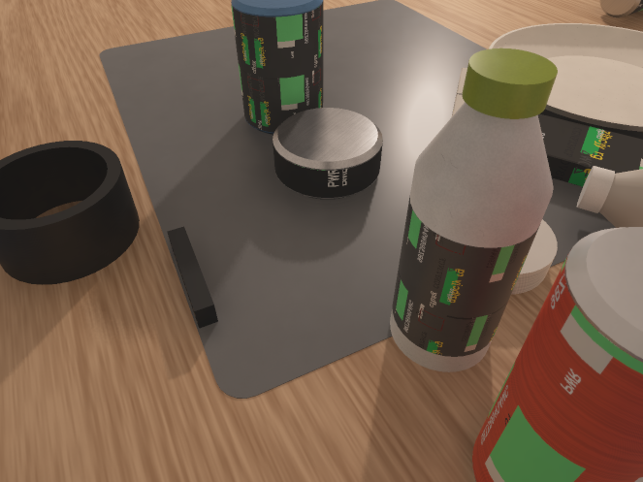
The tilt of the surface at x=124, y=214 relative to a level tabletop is 90 deg.
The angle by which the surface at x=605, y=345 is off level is 90 deg.
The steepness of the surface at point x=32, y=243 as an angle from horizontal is 90 deg.
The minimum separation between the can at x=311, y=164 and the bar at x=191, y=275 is 86 mm.
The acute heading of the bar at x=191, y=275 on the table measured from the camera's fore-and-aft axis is 25 deg.
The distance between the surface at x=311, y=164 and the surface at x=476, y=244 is 171 mm.
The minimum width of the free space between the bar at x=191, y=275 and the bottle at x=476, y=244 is 100 mm.
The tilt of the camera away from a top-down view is 45 deg.
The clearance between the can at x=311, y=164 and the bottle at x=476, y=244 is 96 mm.
